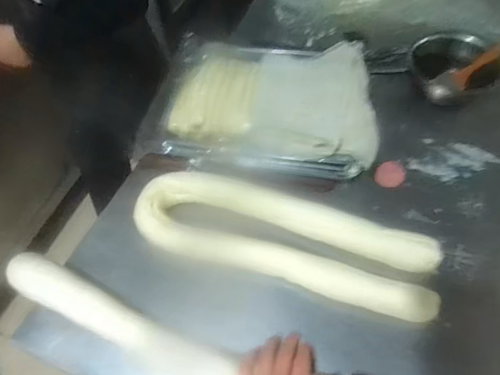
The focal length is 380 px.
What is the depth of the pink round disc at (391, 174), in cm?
72.0
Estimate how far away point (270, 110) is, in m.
0.688
